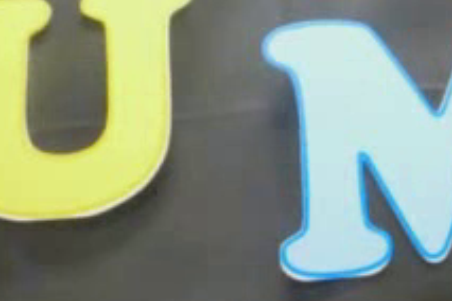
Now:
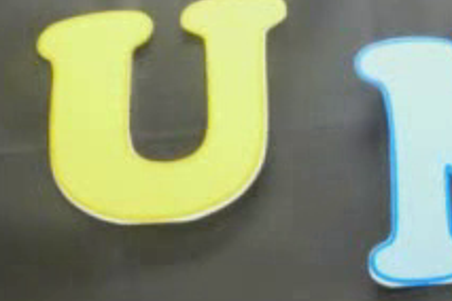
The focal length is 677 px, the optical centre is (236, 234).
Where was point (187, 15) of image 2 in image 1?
[88, 0]
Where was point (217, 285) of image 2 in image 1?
[121, 283]
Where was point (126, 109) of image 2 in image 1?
[22, 99]
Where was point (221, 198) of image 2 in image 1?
[123, 191]
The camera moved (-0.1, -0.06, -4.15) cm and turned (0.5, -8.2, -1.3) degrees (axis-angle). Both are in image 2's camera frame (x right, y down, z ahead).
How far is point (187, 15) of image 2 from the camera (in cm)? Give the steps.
Same point in image 1: (88, 0)
Lens distortion: too large to triangulate
Estimated depth ≈ 87.1 cm
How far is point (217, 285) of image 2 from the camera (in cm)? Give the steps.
Same point in image 1: (121, 283)
Lens distortion: too large to triangulate
Estimated depth ≈ 84.8 cm
